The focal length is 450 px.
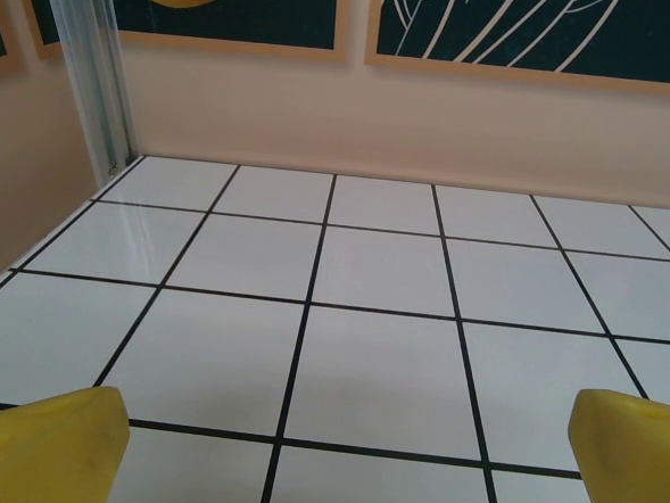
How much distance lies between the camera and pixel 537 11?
1.320 feet

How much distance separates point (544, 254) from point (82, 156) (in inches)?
17.87

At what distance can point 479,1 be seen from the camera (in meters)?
0.404

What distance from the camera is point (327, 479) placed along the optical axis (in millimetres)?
203

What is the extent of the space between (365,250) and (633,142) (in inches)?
12.70

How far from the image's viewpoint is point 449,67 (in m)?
0.437

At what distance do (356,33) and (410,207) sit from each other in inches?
6.97

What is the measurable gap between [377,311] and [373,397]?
0.069 metres

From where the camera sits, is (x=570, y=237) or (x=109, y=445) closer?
(x=109, y=445)

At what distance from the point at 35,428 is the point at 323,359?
0.639 ft

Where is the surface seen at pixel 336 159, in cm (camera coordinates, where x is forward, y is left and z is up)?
(50.3, -0.1, 10.2)

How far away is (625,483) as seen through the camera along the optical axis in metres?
0.077

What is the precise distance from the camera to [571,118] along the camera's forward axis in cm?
45.0

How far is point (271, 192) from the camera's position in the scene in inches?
16.69

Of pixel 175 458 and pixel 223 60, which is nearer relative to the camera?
pixel 175 458

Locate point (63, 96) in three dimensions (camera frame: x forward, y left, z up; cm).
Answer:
(43.1, 26.1, 14.9)

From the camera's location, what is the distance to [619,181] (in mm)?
478

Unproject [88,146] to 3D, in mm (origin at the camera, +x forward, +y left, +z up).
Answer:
(472, 259, 110)

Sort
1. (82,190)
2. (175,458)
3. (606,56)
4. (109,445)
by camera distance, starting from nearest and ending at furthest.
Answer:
1. (109,445)
2. (175,458)
3. (606,56)
4. (82,190)

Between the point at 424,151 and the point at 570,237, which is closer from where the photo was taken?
the point at 570,237

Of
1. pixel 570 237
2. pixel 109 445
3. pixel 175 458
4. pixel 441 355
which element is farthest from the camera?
pixel 570 237

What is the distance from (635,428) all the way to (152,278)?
11.63 inches

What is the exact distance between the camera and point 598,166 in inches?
18.61
